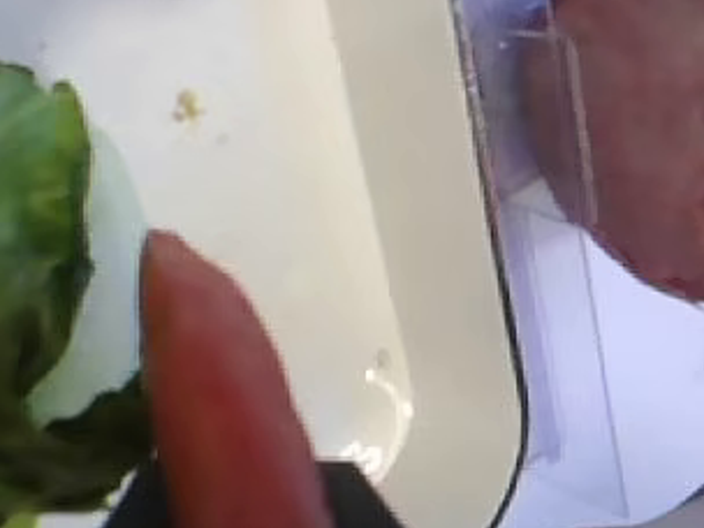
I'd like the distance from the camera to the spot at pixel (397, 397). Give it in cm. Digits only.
24.9

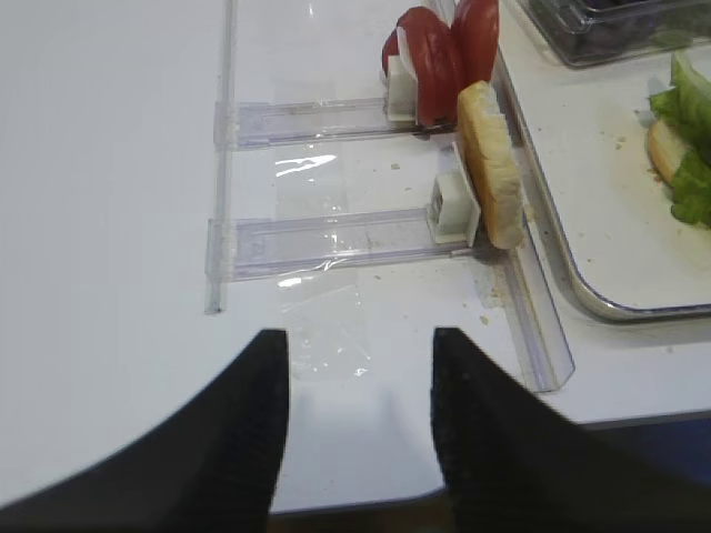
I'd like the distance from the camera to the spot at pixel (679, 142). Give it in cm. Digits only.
34.4

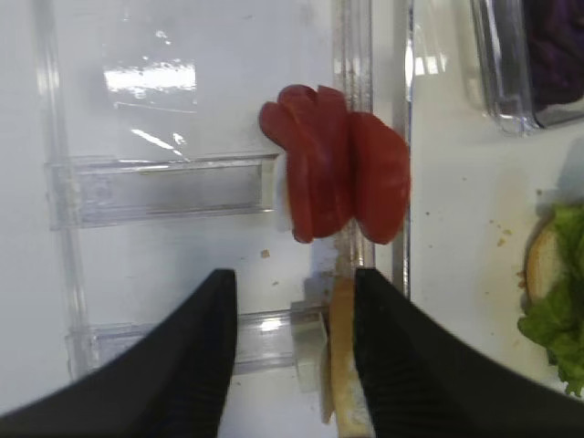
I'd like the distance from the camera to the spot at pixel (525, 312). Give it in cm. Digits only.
28.9

